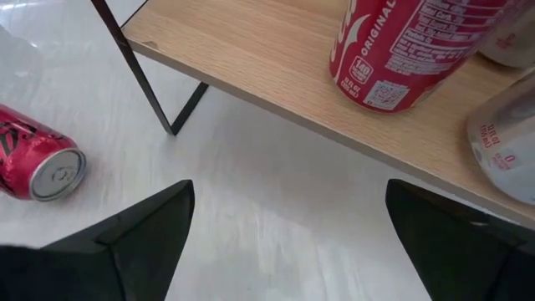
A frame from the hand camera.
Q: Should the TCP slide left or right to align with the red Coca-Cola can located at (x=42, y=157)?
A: left
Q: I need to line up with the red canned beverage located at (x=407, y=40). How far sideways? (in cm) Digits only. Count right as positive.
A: +5.1
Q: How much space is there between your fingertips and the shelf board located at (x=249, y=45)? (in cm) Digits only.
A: 11.5
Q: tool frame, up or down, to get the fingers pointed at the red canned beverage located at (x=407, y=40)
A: up
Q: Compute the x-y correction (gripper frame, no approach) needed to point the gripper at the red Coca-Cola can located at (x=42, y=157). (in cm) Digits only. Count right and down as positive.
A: [-20.3, +3.0]
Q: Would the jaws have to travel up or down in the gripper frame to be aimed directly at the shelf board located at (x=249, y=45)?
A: up
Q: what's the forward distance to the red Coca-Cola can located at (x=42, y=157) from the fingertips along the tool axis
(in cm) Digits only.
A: 11.5
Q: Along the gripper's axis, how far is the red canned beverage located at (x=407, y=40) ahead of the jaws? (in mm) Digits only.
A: 31
